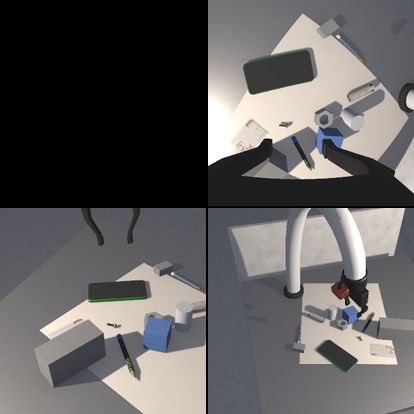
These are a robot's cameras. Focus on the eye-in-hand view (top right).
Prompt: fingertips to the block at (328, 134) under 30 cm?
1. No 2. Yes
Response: 2

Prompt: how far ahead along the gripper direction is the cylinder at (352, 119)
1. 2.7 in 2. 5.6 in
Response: 2

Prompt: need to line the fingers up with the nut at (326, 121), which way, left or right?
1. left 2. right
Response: 2

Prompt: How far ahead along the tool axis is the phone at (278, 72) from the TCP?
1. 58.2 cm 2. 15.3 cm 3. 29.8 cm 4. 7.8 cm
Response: 2

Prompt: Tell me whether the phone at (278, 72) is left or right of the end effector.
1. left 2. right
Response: 1

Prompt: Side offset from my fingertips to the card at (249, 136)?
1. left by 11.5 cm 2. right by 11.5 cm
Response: 1

